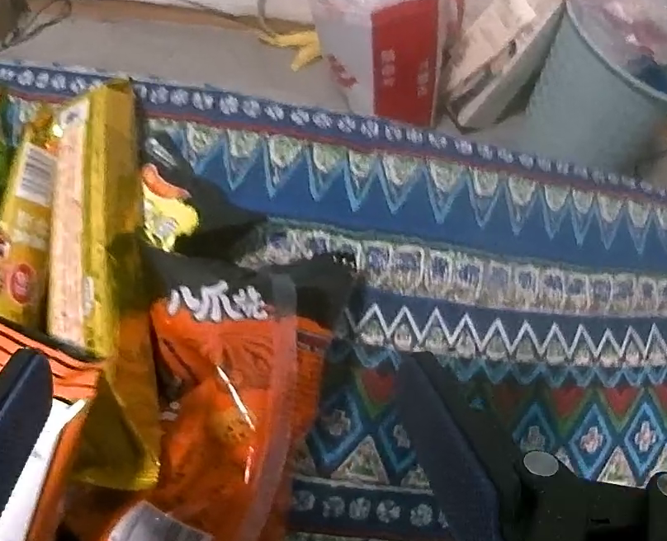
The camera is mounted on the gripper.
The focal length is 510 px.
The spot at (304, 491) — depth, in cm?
approximately 22.8cm
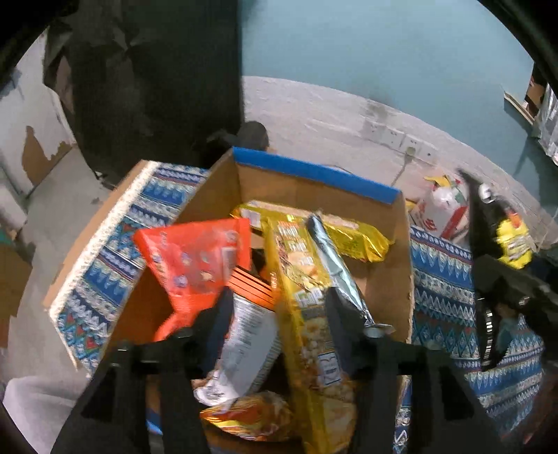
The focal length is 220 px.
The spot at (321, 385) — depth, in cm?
approximately 11.5cm
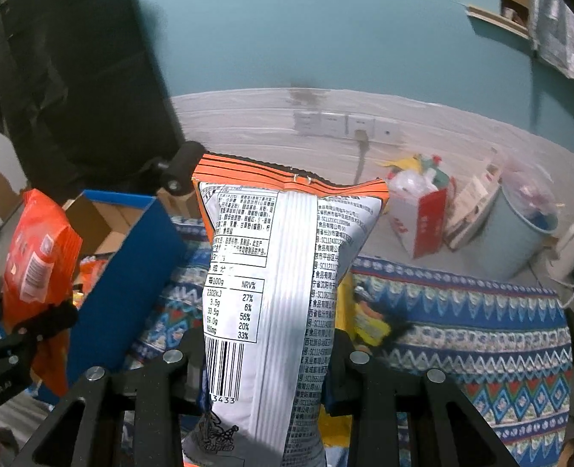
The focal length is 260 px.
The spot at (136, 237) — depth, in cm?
approximately 28.6cm
